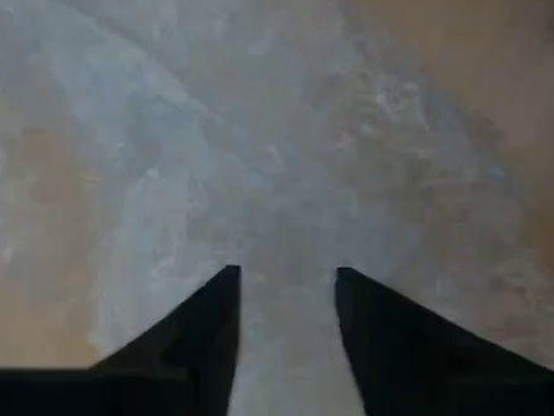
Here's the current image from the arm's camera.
Q: Which is nearer to the camera, would you say: the spot at pixel (360, 118) or the spot at pixel (98, 292)?
A: The spot at pixel (360, 118).
Q: What's the camera's distance to the spot at pixel (183, 108)? No need to be exact.
A: 15 centimetres.
Q: In this picture, how far from the camera is the spot at pixel (5, 132)? No need to be exact.
A: 17 centimetres.
Q: is the camera less than 20 centimetres away from the spot at pixel (330, 247)
Reply YES or NO.
A: YES.
Q: Estimate the camera's range to the spot at pixel (25, 380). No need to be exact.
A: 3 centimetres.
Q: How far does the spot at pixel (394, 57) lie from the point of view of this shot? No need to be exact.
A: 13 centimetres.
